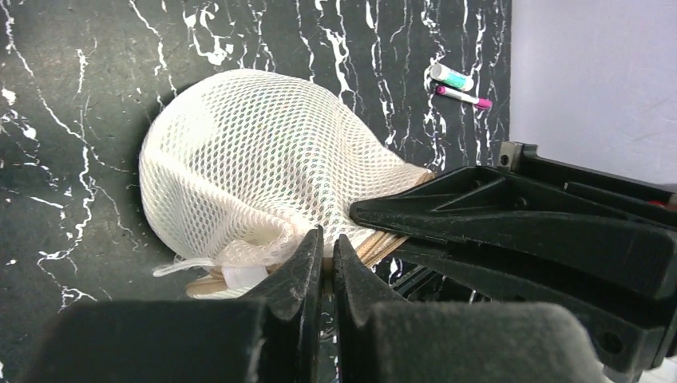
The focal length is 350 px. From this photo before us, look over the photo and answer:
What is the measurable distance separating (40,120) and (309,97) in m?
0.17

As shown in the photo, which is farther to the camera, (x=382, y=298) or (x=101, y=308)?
(x=382, y=298)

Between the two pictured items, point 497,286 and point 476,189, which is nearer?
point 497,286

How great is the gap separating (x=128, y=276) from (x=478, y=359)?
11.31 inches

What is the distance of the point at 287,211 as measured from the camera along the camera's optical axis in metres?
0.18

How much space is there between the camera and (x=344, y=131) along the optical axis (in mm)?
205

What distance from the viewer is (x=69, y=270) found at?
0.768 ft

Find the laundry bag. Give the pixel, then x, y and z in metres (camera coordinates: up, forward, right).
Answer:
(263, 167), at (0.015, 0.191, -0.038)

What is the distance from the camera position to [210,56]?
27.0 cm

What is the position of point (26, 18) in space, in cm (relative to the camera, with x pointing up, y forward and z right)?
(10.3, 20.0, -17.9)

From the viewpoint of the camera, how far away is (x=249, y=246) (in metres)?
0.18

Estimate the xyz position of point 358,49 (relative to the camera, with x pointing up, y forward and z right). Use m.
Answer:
(0.155, 0.367, 0.027)

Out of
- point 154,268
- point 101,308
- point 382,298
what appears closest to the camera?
point 101,308

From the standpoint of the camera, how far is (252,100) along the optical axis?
217 millimetres

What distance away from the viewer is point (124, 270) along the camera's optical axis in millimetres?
256

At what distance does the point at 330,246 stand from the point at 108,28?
212mm

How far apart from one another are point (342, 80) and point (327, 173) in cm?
21.3

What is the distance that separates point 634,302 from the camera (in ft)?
0.41
